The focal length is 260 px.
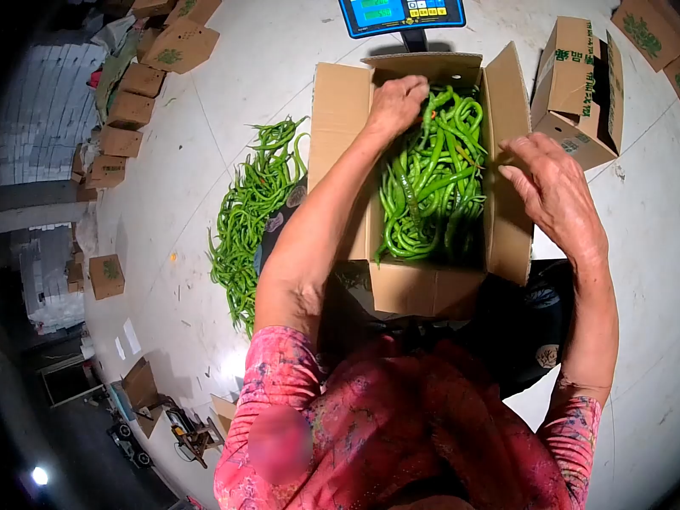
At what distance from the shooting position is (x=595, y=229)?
144 millimetres

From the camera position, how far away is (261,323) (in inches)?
10.72

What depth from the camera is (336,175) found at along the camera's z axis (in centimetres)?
29.8

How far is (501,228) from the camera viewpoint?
1.023 feet

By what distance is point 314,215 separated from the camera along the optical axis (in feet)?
0.964

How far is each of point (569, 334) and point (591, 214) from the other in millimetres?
150

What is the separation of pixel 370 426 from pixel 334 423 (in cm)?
3.9

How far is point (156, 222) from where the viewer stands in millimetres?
1271

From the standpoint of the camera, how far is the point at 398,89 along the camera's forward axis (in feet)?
0.955

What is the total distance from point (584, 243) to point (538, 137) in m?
0.115

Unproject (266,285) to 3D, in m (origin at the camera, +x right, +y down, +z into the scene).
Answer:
(-0.085, 0.034, 0.290)

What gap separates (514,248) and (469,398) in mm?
201

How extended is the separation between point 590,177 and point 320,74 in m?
0.765

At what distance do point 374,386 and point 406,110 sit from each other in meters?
0.359

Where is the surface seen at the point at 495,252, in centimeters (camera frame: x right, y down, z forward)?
(22.1, -0.4, 32.8)

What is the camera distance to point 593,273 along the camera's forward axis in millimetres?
149

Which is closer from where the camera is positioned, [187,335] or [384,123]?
[384,123]

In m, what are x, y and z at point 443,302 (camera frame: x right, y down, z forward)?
(0.169, 0.079, 0.402)

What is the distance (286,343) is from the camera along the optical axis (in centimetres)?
24.5
